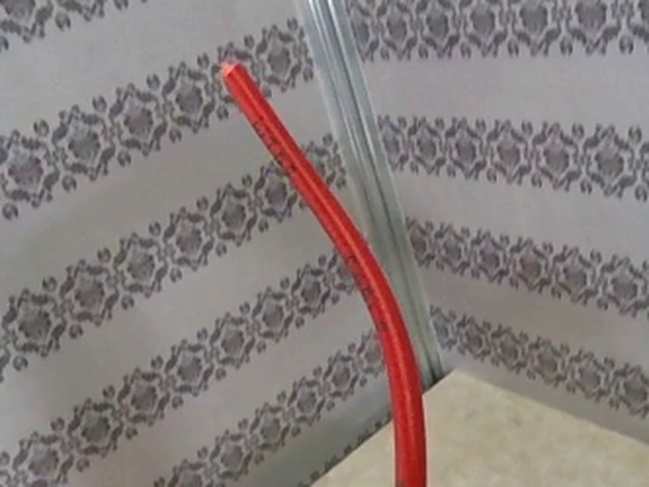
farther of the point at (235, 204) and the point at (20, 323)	The point at (235, 204).
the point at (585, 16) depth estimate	65 centimeters.
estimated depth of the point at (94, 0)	75 centimeters.
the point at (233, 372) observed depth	91 centimeters.
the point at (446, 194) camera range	90 centimeters.
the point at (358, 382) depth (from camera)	103 centimeters.
